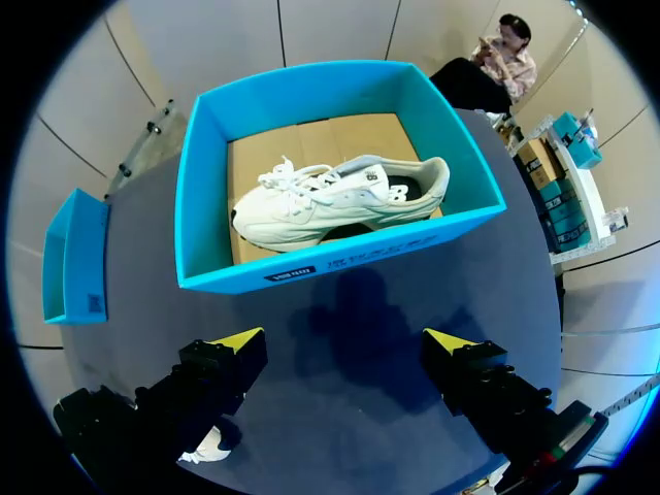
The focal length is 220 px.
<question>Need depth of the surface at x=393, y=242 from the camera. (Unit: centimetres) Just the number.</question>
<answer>22.0</answer>
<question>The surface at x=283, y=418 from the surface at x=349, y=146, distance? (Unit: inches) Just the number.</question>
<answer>18.8</answer>
